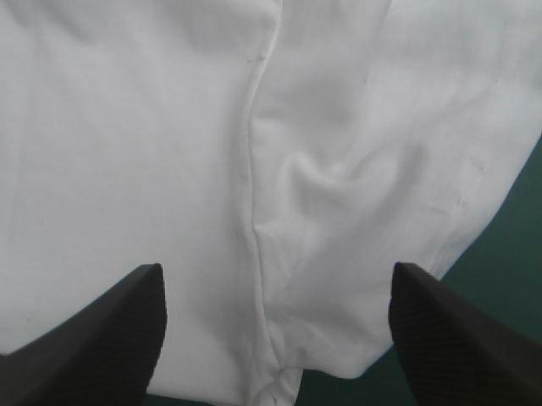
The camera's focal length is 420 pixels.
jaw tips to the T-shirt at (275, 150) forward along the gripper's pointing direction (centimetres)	7.5
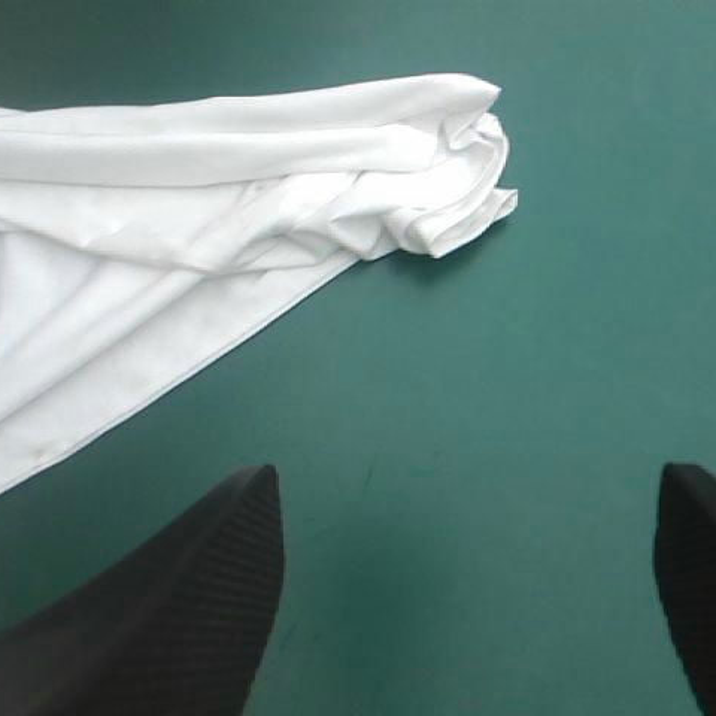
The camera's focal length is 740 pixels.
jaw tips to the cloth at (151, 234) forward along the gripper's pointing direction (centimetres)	29.8
